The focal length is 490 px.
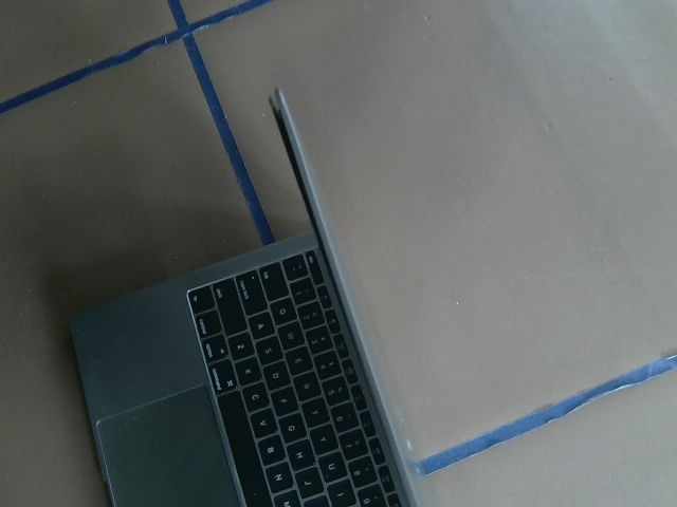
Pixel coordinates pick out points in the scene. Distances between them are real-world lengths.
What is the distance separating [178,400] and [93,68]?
0.965 ft

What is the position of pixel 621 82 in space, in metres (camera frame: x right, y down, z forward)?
(0.225, -0.138, 0.390)

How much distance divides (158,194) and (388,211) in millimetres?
187

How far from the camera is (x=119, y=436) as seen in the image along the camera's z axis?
35.9cm

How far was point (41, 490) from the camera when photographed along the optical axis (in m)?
0.359

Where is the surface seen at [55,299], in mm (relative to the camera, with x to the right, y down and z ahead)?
(-224, 34, 388)

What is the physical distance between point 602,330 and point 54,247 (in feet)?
1.399

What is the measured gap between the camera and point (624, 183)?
1.228 feet

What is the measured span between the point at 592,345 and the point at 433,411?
0.124 meters

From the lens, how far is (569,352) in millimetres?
353

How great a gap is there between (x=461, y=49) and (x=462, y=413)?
28.9 centimetres

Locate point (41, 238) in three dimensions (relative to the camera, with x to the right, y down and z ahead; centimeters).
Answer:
(-24.2, -1.5, 40.0)

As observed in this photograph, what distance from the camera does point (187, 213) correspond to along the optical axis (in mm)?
395

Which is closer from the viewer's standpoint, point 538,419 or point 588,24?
point 538,419

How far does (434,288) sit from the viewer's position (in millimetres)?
369

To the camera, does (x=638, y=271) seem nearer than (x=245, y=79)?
Yes

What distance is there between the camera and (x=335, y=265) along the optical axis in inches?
6.18

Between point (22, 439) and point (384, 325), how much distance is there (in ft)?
0.936

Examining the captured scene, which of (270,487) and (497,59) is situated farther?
(497,59)

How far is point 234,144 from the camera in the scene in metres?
0.404

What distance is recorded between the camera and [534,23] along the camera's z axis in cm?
40.6
